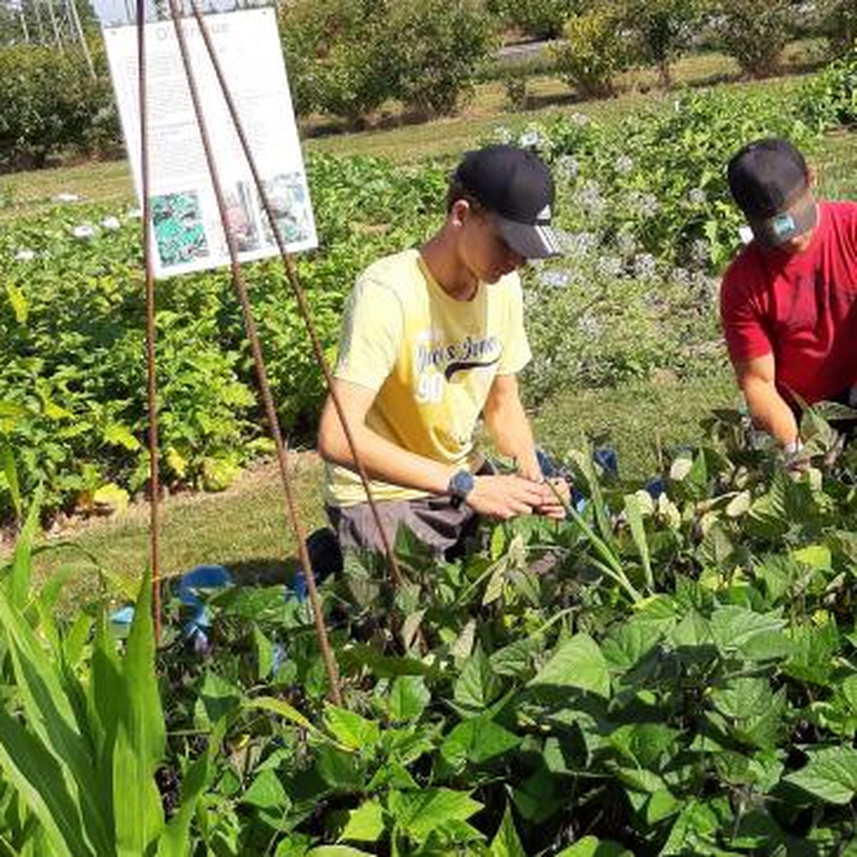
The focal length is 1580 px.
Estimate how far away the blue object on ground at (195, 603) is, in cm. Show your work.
Endpoints: (223, 565), (185, 631)
Physical size ≈ 12.2 cm
Size in the image = √((223 − 185)² + (631 − 565)²) = 76 px
Distance from the camera = focal length × physical size / size in the image = 1580 × 12.2 / 76 = 253.6 cm
